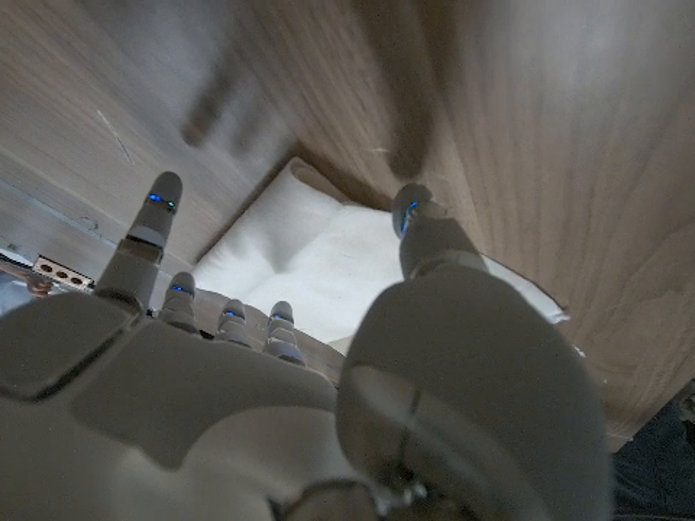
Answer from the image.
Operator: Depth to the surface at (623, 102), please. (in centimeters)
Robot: About 11.2 cm from the camera.
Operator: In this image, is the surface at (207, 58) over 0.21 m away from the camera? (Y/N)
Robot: N
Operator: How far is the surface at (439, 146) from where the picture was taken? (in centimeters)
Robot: It's 13.6 cm away.
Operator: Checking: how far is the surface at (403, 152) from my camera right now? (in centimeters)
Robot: The surface at (403, 152) sits about 14.2 cm away.
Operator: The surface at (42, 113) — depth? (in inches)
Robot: The surface at (42, 113) sits about 6.3 in away.
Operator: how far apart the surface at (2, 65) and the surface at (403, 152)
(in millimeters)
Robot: approx 197 mm
